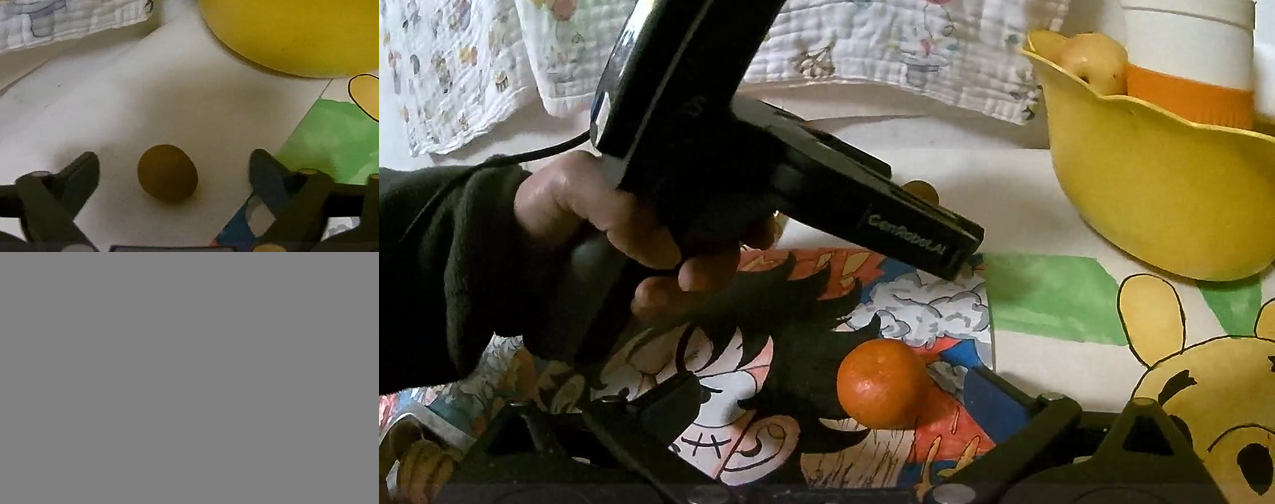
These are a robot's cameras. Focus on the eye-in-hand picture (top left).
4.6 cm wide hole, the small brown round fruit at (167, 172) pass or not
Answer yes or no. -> Yes.
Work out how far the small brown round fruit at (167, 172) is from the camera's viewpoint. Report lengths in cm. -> 14.7 cm.
